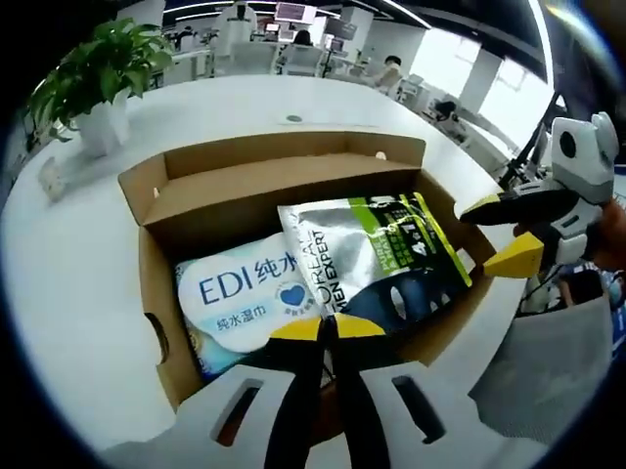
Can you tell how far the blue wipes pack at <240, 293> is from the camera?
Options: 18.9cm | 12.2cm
12.2cm

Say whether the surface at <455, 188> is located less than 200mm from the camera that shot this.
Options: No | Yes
No

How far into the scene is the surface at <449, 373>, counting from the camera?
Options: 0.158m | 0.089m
0.158m

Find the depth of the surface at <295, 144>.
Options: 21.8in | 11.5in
11.5in

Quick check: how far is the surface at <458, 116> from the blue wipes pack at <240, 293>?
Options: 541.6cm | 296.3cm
541.6cm

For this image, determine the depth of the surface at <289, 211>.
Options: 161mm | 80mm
161mm

